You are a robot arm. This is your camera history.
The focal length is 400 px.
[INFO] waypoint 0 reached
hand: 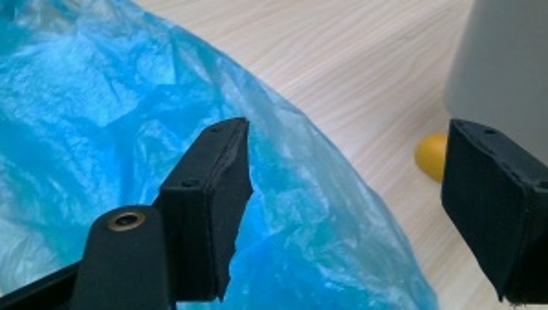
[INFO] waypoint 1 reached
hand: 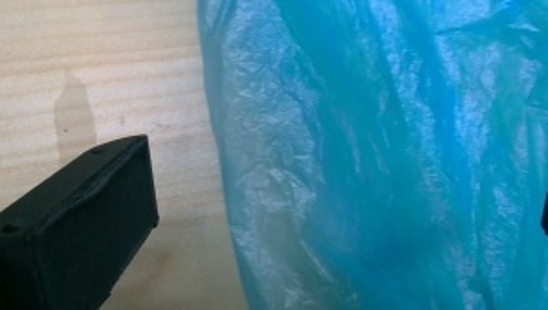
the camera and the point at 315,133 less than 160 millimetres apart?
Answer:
yes
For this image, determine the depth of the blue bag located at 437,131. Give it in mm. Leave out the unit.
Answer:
132
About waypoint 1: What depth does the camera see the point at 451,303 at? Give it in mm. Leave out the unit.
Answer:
122
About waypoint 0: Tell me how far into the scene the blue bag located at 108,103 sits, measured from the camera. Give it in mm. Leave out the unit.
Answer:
317
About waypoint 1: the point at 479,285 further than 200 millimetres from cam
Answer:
no
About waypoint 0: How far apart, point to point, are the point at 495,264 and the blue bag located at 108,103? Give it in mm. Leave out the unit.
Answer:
301
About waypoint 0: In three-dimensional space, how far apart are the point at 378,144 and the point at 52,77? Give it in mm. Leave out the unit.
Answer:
259
